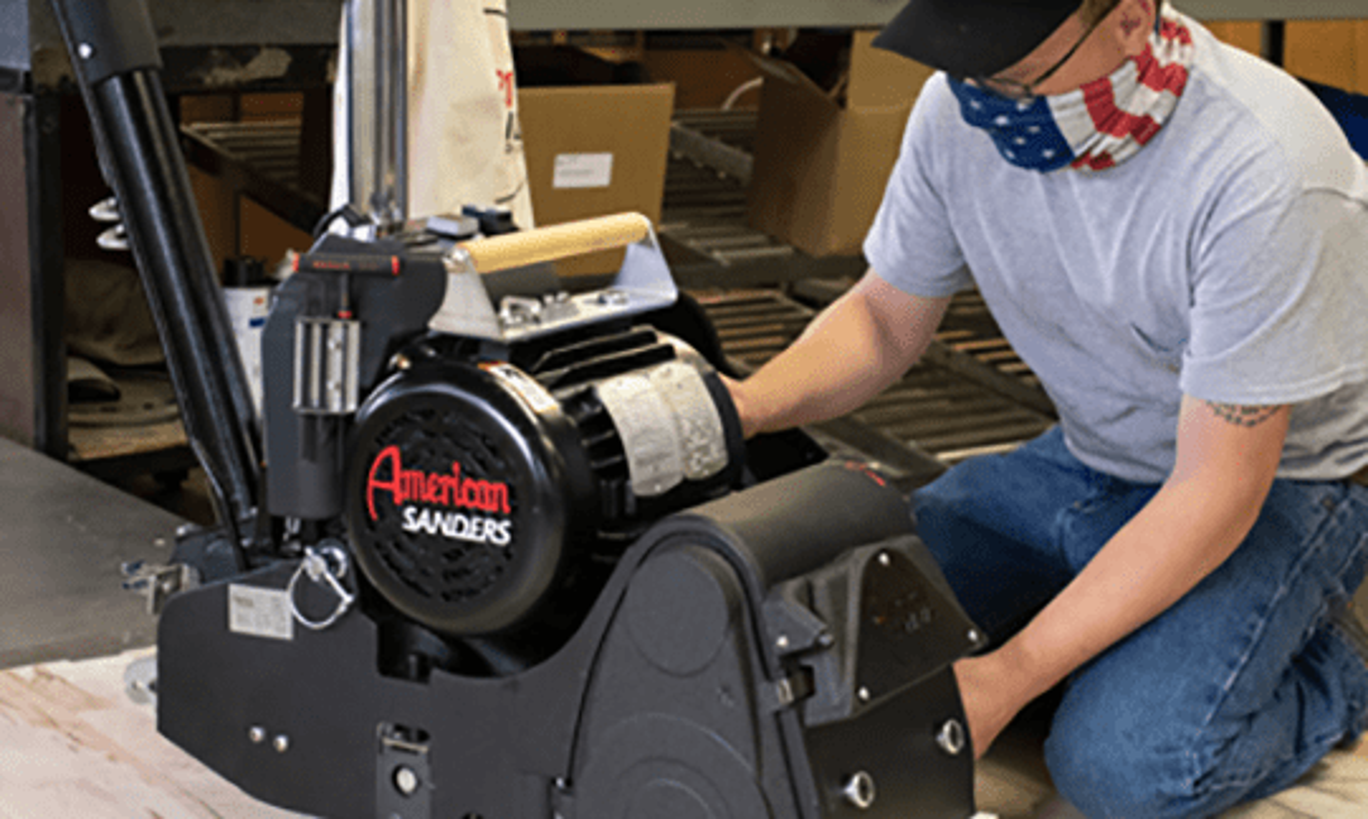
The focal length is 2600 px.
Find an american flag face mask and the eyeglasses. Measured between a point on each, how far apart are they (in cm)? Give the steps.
American flag face mask: at (1088, 109), depth ≈ 209.9 cm
Eyeglasses: at (1040, 79), depth ≈ 206.9 cm
Difference across the image ≈ 4.8 cm
Depth difference = 209.9 − 206.9 = 3.0 cm
Total distance = √(difference across the image² + depth difference²) = √(4.8² + 3.0²) = 5.7 cm
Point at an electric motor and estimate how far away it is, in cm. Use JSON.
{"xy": [527, 468], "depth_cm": 185.9}
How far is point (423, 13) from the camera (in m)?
2.622
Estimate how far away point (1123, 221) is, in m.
2.177
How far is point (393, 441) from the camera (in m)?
1.922
